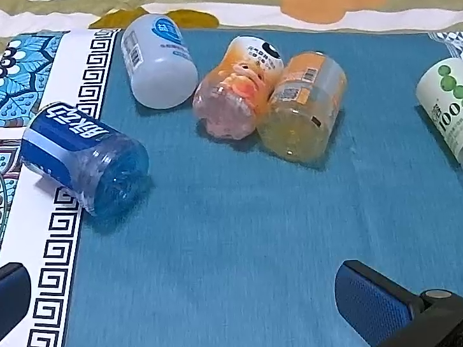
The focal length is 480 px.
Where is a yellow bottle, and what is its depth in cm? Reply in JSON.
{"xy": [304, 108], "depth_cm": 36.3}
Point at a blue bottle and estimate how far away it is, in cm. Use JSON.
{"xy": [102, 165], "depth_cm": 33.5}
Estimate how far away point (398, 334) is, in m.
0.08
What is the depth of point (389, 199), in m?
0.38
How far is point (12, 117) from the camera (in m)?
0.45
